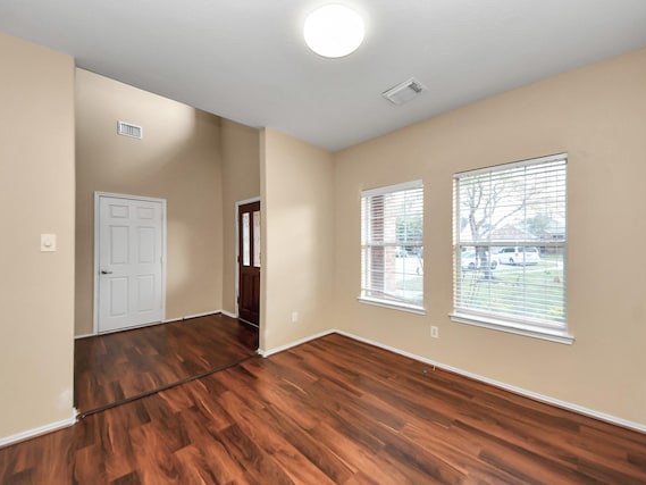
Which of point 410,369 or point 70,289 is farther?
point 410,369

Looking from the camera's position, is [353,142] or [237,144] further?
[237,144]

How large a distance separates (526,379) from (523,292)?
715 mm

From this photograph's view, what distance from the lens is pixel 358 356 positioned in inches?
118

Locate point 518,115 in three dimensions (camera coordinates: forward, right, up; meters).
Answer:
(2.24, 1.66, 1.08)

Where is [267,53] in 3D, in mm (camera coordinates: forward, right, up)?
(1828, -386, 1312)

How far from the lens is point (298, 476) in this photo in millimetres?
1463

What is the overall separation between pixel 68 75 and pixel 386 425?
11.0ft

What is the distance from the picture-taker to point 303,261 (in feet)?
11.2

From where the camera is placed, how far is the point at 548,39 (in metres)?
1.70

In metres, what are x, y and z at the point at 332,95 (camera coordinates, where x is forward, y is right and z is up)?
(2.35, 0.08, 1.31)

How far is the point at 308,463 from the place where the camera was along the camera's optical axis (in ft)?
5.07

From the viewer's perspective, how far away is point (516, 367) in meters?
2.22

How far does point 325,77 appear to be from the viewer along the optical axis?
209cm

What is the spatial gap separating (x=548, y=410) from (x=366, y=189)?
8.78ft

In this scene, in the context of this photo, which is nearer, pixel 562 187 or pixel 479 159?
pixel 562 187

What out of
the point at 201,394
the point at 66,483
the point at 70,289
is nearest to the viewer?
the point at 66,483

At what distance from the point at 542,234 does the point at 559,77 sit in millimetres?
1221

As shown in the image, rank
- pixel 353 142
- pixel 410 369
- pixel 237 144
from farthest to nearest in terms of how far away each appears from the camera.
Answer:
1. pixel 237 144
2. pixel 353 142
3. pixel 410 369

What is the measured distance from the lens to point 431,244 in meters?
2.76

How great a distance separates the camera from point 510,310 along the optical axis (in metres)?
2.31

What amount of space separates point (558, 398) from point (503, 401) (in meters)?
0.39

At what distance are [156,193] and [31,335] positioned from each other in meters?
2.95
